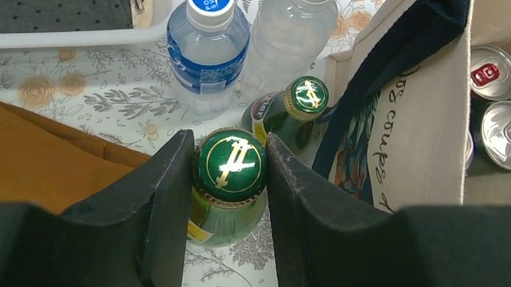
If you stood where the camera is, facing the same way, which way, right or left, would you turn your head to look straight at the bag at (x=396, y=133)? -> right
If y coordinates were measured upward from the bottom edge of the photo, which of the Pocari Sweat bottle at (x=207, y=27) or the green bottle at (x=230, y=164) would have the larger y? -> the Pocari Sweat bottle
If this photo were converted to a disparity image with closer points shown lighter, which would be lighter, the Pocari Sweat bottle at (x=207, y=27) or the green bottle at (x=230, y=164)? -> the green bottle
